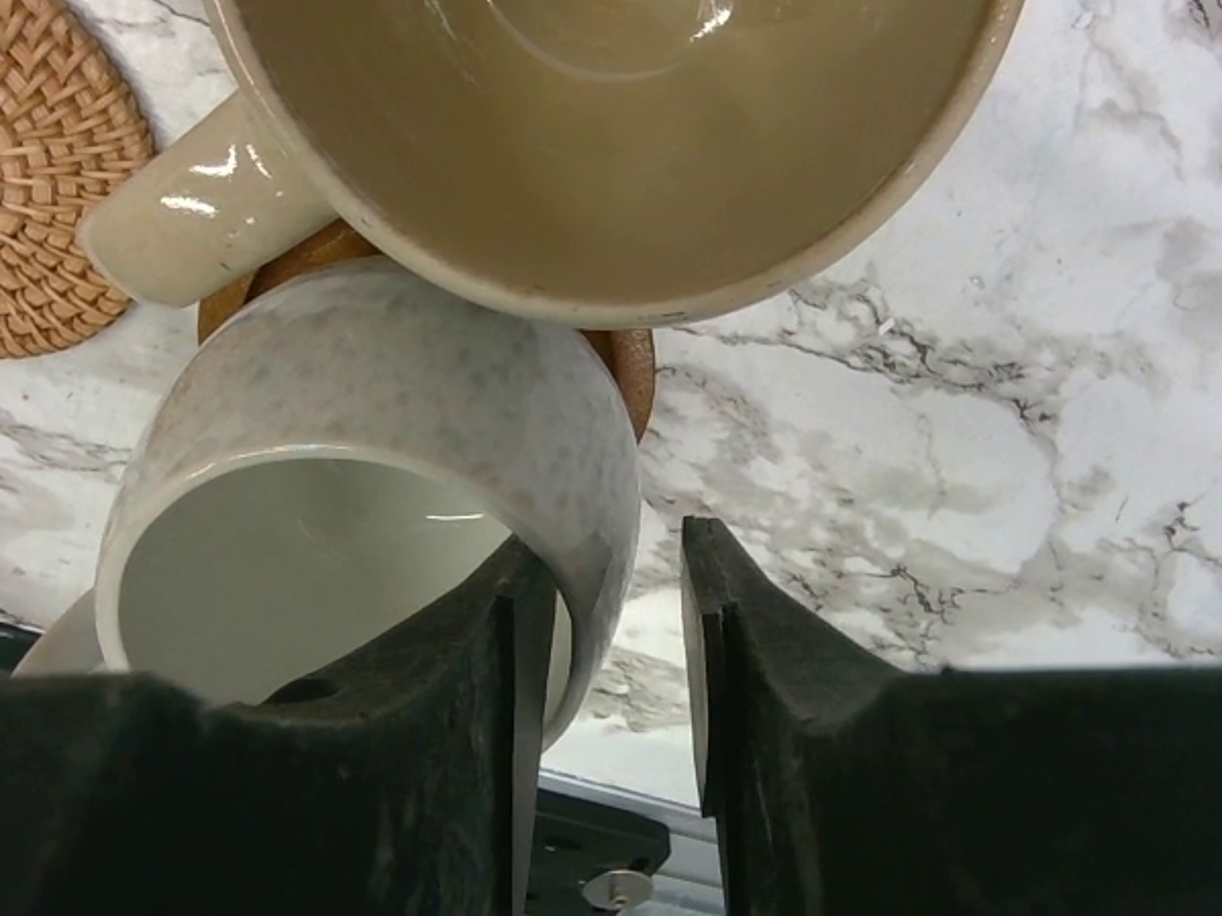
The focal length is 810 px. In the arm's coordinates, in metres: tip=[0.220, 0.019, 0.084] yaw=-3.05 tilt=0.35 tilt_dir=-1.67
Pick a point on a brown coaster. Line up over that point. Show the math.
Brown coaster: pixel (627, 355)
Spot straight below the gripper: (620, 528)
Offset right in the image ~ 0.005 m
Offset up in the image ~ 0.008 m
Image right, in the arm's axes = (cos(yaw), sin(yaw)) = (cos(-3.05), sin(-3.05)) = (-0.996, -0.091)
Image up, in the arm's axes = (-sin(yaw), cos(yaw)) = (0.091, -0.996)
Move = offset right * image right + offset up * image up = 0.005 * (-0.996, -0.091) + 0.008 * (0.091, -0.996) = (-0.004, -0.008) m
Target = tip + move = (0.220, 0.019) + (-0.004, -0.008) = (0.216, 0.011) m
Length of the move = sqrt((-0.004)**2 + (-0.008)**2) = 0.009 m
Lined up to begin with (within 0.02 m)? 0.009 < 0.02, so yes
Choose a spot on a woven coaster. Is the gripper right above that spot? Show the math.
Woven coaster: pixel (74, 131)
Spot straight below the gripper: (620, 528)
Offset right in the image ~ -0.110 m
Offset up in the image ~ 0.060 m
Image right, in the arm's axes = (cos(yaw), sin(yaw)) = (cos(-3.05), sin(-3.05)) = (-0.996, -0.091)
Image up, in the arm's axes = (-sin(yaw), cos(yaw)) = (0.091, -0.996)
Move = offset right * image right + offset up * image up = -0.110 * (-0.996, -0.091) + 0.060 * (0.091, -0.996) = (0.115, -0.050) m
Target = tip + move = (0.220, 0.019) + (0.115, -0.050) = (0.335, -0.031) m
Length of the move = sqrt(0.115**2 + (-0.050)**2) = 0.125 m
Lined up (within 0.02 m)? 0.125 >= 0.02, so no
